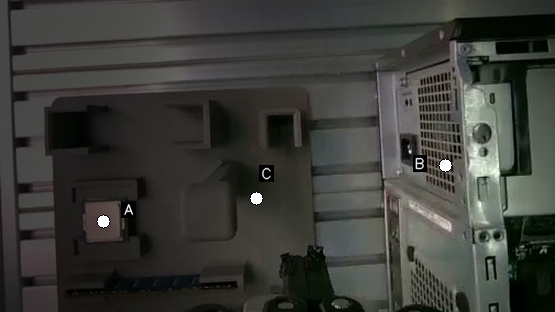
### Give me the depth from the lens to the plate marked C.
36.9 centimetres.

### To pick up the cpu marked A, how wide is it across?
3.5 centimetres.

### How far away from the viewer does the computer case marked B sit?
27.2 centimetres.

